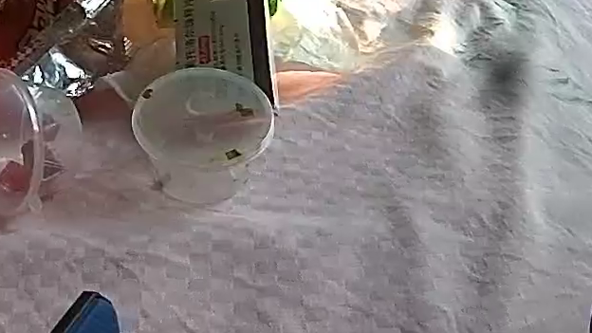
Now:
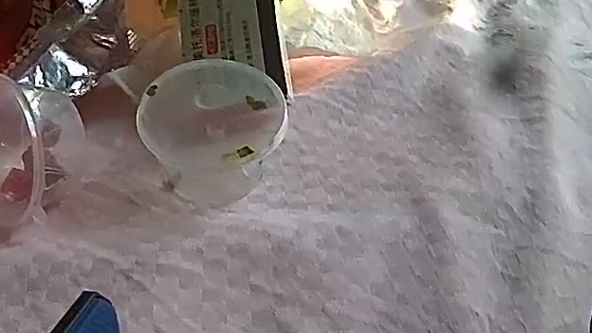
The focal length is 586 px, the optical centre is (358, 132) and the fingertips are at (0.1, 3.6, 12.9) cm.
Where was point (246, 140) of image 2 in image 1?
[234, 144]
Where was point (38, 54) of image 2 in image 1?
[40, 54]
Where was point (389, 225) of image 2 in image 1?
[365, 229]
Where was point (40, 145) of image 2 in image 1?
[40, 139]
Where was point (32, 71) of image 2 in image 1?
[32, 71]
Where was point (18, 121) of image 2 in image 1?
[19, 116]
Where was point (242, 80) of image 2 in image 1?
[232, 89]
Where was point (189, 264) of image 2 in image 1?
[176, 256]
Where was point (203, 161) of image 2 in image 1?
[192, 162]
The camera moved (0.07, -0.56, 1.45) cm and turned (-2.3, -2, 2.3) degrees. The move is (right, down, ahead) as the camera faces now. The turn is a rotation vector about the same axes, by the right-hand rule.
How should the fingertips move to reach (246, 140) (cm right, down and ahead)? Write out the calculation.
Match in image 1: (234, 144)
Lens distortion: small
Corrected for the turn = (234, 144) rotated by (2.3, 2, -2.3) degrees = (255, 125)
Parallax in y = 125 − 140 = -15 px
Pixels from centre = 125 − 132 = -7 px
Depth = (focal length × move down − pixels from centre × move ahead) / parallax = (586 × (-0.56) − (-7) × 1.45) / (-15) = (-328.16 − (-10.15)) / (-15) = -318.01 / (-15) = 21.2 cm
Right of the camera = (x − centre x) × depth / focal length = (246 − 358) × 21.2 / 586 = -4.1 cm
Down from the camera = (y − centre y) × depth / focal length = (140 − 132) × 21.2 / 586 = 0.3 cm
From the fingertips = (right, down, depth) − fingertips = (-4.1, 0.3, 21.2) − (0.1, 3.6, 12.9) = (-4.2, -3.3, 8.3) cm
Is that point where the fingertips would close? no
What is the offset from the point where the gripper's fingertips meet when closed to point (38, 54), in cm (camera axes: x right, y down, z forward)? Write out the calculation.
Match in image 1: (40, 54)
Lens distortion: large, but it mostly cancels out here
Corrected for the turn = (40, 54) rotated by (2.3, 2, -2.3) degrees = (61, 44)
Parallax in x = 61 − 38 = 23 px
Pixels from centre = 61 − 358 = -297 px
Depth = (focal length × move right − pixels from centre × move ahead) / parallax = (586 × 0.07 − (-297) × 1.45) / 23 = (41.02 − (-430.65)) / 23 = 471.67 / 23 = 20.5 cm
Right of the camera ≈ -12.7 cm
Down from the camera ≈ -3.1 cm
From the fingertips = (right, down, depth) − fingertips = (-12.7, -3.1, 20.5) − (0.1, 3.6, 12.9) = (-12.8, -6.7, 7.6) cm
Is that point where the fingertips would close? no
